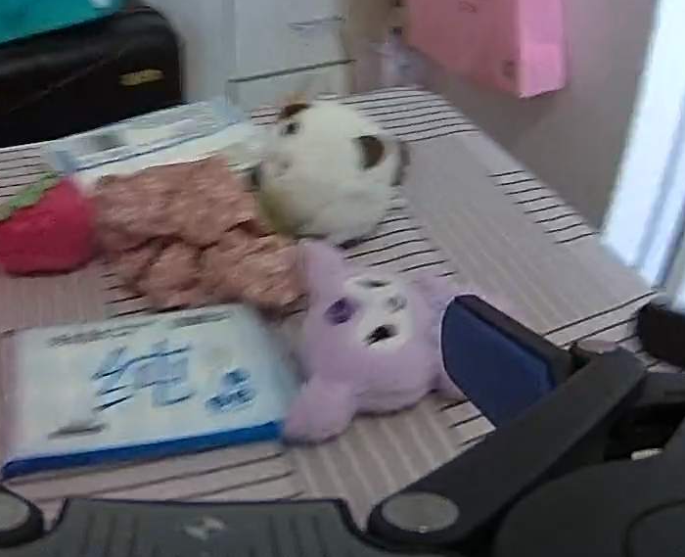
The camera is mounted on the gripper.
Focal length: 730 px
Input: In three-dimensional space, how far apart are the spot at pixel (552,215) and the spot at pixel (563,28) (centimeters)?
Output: 56.1 cm.
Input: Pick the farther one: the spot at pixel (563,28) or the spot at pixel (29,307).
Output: The spot at pixel (563,28).
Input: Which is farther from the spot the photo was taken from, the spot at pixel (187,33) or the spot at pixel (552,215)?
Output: The spot at pixel (187,33).
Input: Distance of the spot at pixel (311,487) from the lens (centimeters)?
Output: 27.7 cm.
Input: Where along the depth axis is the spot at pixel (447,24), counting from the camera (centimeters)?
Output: 101.5 cm.
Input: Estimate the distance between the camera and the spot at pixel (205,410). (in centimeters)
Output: 28.5 cm.
